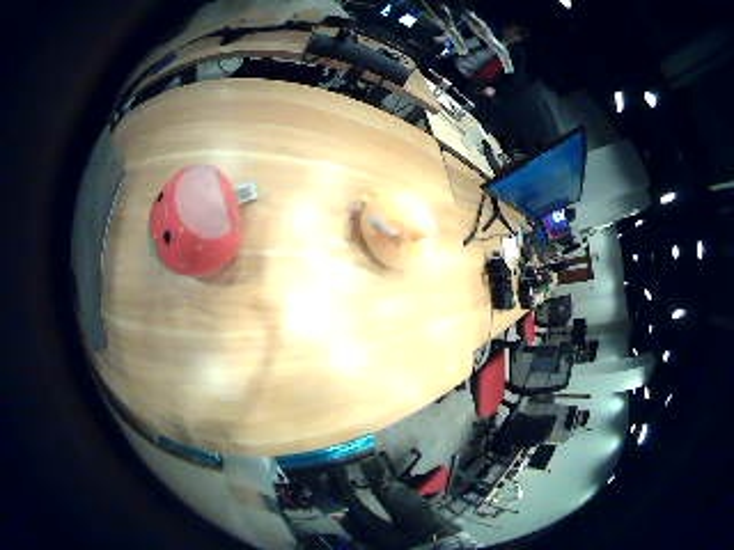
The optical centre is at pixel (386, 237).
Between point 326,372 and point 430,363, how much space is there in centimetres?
21.1

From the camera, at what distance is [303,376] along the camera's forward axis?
0.191 metres

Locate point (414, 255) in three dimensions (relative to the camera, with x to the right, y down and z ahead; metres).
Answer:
(0.045, 0.008, 0.254)

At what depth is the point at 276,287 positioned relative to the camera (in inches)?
8.08

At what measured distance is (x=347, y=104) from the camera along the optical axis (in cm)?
35.0

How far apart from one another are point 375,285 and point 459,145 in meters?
0.846

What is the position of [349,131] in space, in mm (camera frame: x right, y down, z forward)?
(-76, -267, 332)

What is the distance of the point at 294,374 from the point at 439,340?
0.934 feet

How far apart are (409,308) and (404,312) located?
0.044 ft

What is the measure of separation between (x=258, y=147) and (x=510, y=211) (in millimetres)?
1284

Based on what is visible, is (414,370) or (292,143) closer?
(292,143)

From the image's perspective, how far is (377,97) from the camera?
2.574ft

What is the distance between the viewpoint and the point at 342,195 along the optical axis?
0.951ft

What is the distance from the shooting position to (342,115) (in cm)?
33.3

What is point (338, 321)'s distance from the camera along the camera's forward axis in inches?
9.41

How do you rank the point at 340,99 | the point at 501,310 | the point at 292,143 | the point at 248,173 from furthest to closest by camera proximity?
the point at 501,310 → the point at 340,99 → the point at 292,143 → the point at 248,173

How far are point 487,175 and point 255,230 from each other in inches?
43.09

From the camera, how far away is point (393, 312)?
0.291 m

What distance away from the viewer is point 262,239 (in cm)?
20.8

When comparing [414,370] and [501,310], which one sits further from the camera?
[501,310]

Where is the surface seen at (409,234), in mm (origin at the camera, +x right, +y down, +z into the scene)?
(32, -19, 209)

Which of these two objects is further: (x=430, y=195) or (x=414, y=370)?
(x=430, y=195)

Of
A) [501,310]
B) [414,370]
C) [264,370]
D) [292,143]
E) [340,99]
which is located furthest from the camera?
[501,310]
